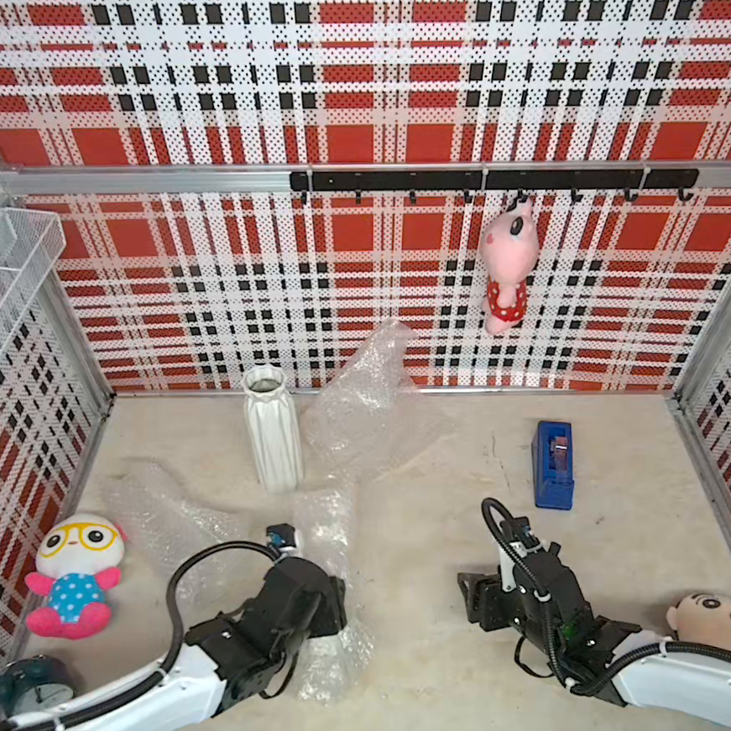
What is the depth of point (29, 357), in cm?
103.3
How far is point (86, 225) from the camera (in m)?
0.99
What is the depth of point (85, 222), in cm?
98.7
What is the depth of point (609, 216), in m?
0.99
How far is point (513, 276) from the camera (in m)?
0.96
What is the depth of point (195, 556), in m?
0.74
